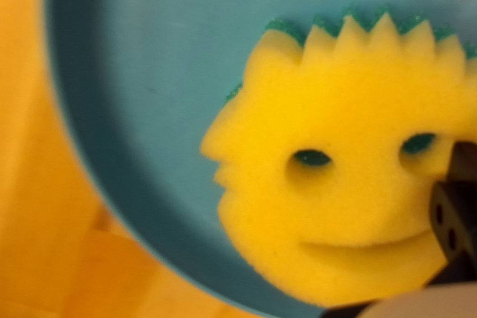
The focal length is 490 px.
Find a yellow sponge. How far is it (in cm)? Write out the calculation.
Pixel: (336, 130)
Edges: (273, 284), (428, 22)
Size in the image = √((428 - 273)² + (284 - 22)²) = 304 px
Physical size ≈ 10.1 cm
Distance = focal length × physical size / size in the image = 490 × 10.1 / 304 = 16.3 cm
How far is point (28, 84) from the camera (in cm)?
18.0
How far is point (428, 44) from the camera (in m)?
0.136
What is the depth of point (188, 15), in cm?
16.7
